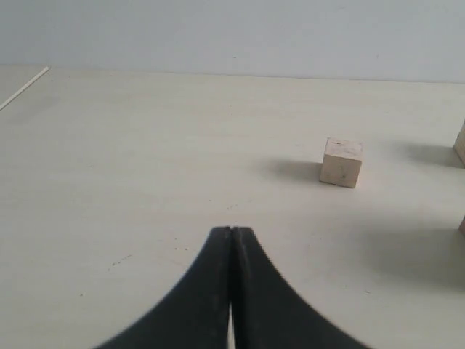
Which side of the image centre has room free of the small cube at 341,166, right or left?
left
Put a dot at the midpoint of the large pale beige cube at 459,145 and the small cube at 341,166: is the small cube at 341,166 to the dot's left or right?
left
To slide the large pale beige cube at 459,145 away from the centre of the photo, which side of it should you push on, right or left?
left
